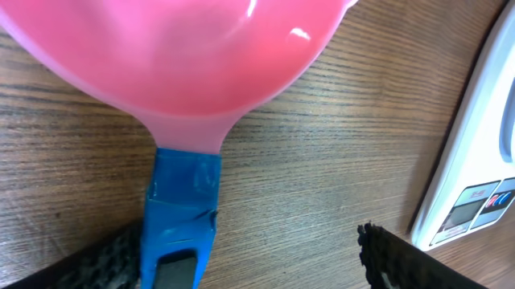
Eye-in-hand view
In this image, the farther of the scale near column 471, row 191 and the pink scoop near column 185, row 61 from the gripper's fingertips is the scale.
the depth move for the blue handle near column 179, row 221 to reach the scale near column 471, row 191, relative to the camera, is farther
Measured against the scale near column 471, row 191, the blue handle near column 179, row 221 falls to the left in the image.
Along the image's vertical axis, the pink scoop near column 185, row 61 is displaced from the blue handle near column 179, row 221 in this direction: up.
